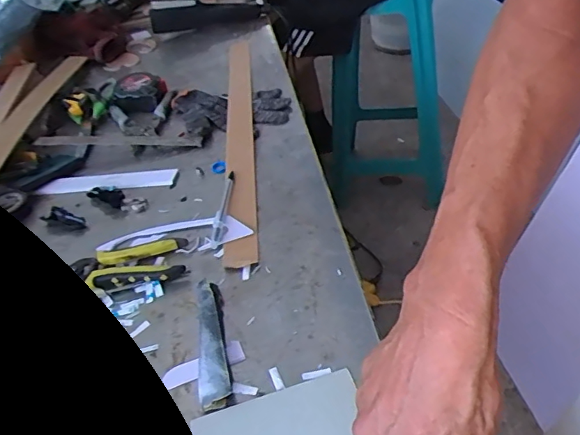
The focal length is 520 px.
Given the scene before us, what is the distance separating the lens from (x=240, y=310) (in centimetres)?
51.4

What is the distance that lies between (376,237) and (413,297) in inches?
54.94

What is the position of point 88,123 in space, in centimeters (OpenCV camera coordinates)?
(-33.2, -15.6, 86.0)

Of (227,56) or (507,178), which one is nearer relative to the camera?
(507,178)

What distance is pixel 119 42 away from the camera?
3.535ft

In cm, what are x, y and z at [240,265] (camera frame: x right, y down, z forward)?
(-5.4, 5.1, 56.0)

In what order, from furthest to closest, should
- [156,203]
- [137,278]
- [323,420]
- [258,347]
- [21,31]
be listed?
1. [21,31]
2. [156,203]
3. [137,278]
4. [258,347]
5. [323,420]

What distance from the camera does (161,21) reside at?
3.711ft

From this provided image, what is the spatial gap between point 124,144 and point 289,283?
15.05 inches

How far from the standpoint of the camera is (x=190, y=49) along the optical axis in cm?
112.0

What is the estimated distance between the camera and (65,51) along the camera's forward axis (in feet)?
3.580

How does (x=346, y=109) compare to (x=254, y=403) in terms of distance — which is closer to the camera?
(x=254, y=403)

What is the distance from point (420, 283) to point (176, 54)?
946 mm

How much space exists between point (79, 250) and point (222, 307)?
0.221 meters

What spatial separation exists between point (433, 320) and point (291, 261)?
0.968 ft

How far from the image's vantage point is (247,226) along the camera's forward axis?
1.981ft

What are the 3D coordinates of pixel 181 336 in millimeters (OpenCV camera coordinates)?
(-104, 114, 499)

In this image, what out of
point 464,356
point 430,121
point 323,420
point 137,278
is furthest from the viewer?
point 430,121

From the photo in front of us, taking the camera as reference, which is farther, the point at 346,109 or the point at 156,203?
the point at 346,109

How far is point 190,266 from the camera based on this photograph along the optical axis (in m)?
0.570

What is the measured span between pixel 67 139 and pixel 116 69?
300 millimetres

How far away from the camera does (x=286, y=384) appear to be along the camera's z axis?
1.452 ft

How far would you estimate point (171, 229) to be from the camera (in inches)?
24.44
